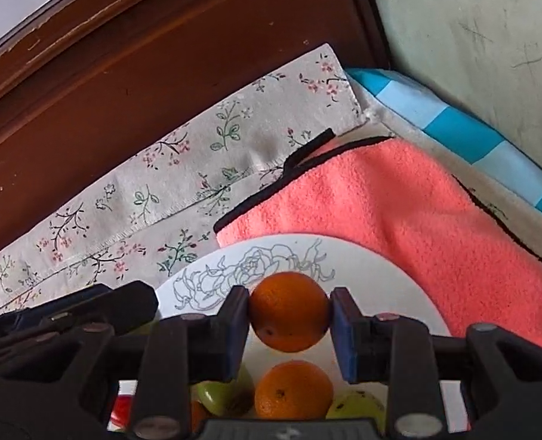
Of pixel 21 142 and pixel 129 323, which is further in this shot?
pixel 21 142

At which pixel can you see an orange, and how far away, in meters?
[288, 319], 0.130 meters

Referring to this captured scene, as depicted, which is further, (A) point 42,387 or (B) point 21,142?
(B) point 21,142

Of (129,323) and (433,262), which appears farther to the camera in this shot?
(433,262)

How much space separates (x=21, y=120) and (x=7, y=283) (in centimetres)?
15.2

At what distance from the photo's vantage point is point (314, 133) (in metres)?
0.346

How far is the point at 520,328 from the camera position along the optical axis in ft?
0.520

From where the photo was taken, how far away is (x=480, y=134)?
0.919ft

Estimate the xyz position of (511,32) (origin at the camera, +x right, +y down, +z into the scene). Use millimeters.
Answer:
(129, -99, 198)

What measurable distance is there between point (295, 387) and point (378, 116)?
0.753 feet

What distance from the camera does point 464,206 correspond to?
0.739 feet

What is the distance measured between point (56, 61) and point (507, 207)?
0.334 m

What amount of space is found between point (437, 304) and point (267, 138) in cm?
21.0

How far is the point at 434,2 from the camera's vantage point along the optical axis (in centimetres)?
26.3

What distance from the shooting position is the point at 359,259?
0.214m

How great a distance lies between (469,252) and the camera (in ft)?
0.614

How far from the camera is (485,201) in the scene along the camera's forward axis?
0.773 feet

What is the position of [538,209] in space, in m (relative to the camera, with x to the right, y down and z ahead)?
(0.151, -0.004, 0.220)
